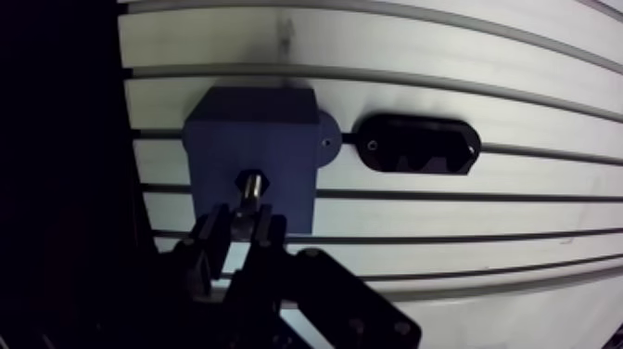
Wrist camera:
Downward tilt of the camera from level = 60°
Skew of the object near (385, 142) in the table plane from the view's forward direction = 86°
